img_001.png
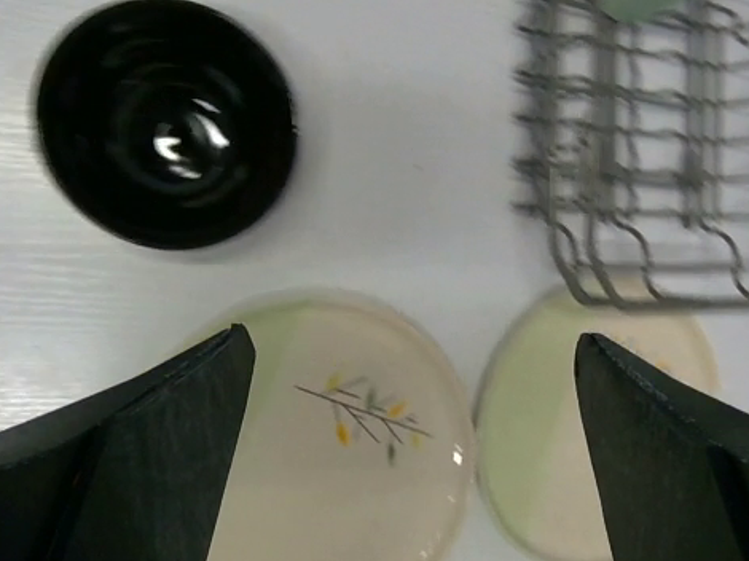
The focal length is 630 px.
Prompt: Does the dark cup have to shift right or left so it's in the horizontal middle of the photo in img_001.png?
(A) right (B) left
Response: (A) right

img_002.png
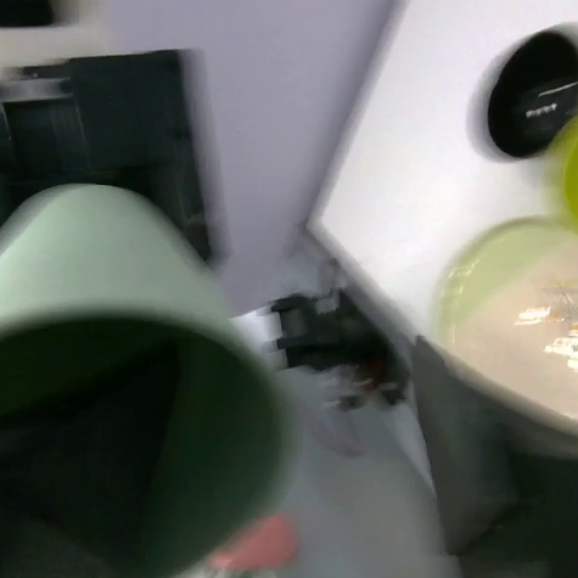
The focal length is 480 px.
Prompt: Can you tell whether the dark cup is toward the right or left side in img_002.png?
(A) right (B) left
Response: (A) right

